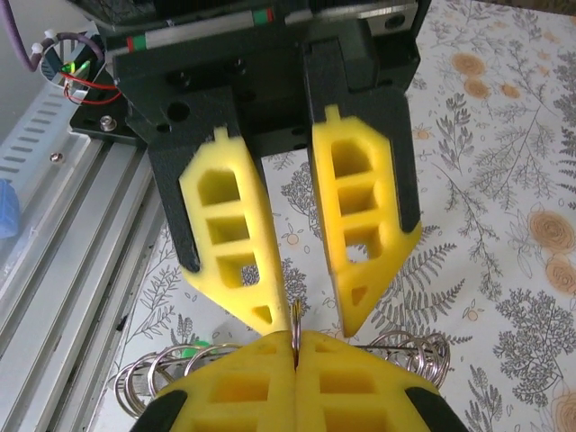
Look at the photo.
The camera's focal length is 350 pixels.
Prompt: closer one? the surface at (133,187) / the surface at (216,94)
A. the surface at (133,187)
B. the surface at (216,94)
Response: B. the surface at (216,94)

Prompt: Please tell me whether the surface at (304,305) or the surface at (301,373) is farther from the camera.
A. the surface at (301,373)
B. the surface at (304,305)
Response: B. the surface at (304,305)

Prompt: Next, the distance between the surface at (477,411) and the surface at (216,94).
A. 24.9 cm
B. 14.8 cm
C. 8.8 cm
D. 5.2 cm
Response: A. 24.9 cm

